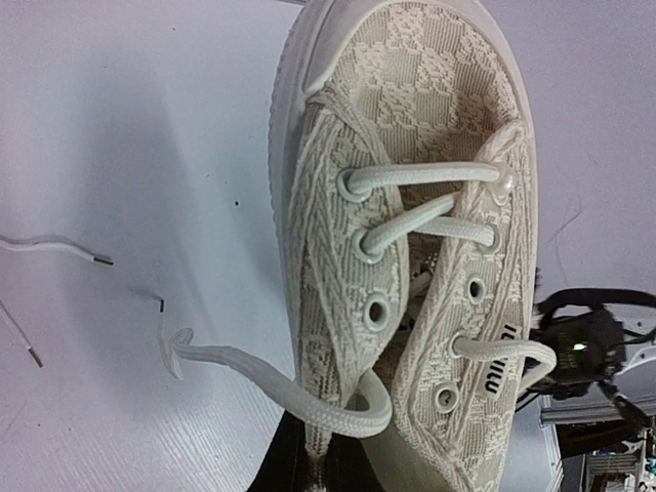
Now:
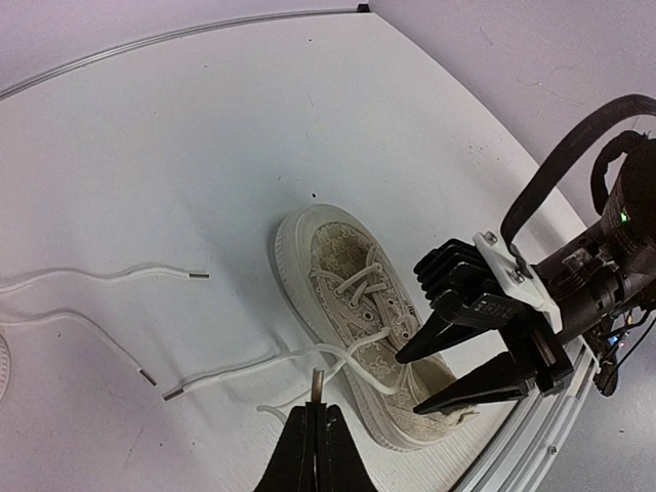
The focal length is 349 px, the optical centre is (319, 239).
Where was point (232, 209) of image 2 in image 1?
[151, 198]
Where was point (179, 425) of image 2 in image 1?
[59, 410]
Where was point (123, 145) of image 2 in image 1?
[63, 94]
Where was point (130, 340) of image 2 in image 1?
[24, 314]
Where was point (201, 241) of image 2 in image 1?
[113, 225]
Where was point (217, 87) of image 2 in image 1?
[178, 55]
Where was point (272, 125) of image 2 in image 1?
[219, 114]
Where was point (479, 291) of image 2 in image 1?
moved
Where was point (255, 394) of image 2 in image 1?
[135, 393]
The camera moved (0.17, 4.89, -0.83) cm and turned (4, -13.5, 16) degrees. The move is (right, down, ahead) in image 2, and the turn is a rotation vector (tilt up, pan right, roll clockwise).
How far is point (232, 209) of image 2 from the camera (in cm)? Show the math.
In image 1: (151, 198)
Lens distortion: too large to triangulate
Estimated depth ≈ 35.0 cm
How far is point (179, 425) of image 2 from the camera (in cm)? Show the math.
In image 1: (59, 410)
Lens distortion: too large to triangulate
Estimated depth ≈ 24.2 cm
